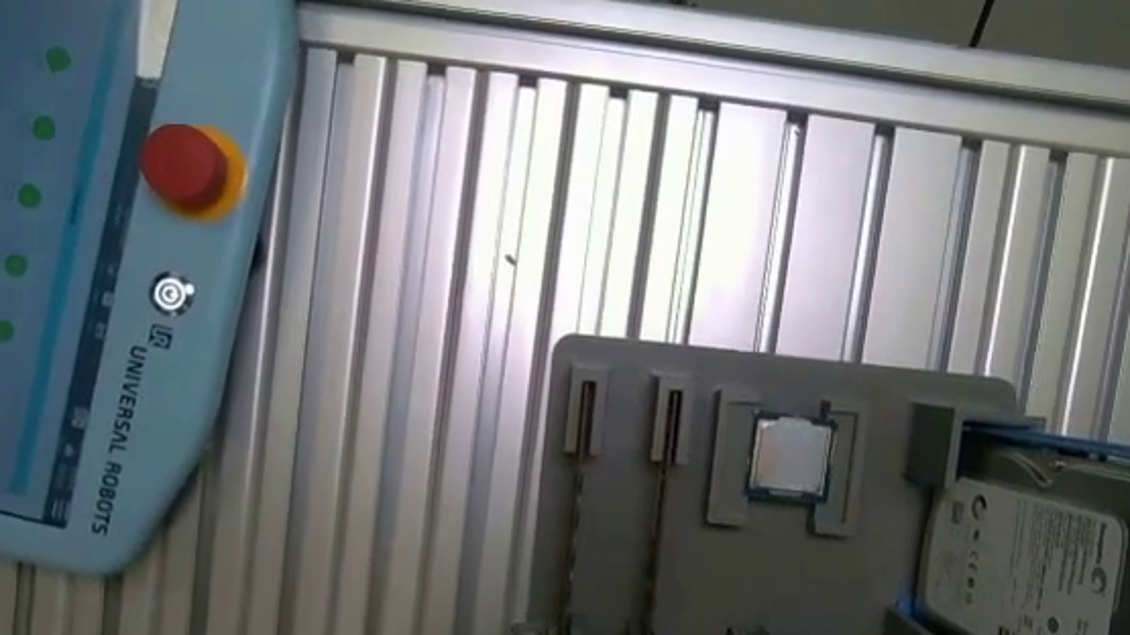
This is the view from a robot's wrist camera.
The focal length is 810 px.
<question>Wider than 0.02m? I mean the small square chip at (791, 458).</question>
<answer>Yes.</answer>
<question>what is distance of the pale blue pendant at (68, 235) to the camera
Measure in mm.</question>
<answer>322</answer>
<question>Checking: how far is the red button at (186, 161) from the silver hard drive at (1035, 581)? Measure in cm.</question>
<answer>34.0</answer>
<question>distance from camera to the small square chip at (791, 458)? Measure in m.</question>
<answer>0.343</answer>
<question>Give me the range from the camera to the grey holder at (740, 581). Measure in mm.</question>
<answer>358</answer>
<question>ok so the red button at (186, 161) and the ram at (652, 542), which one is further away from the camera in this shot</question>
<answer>ram</answer>
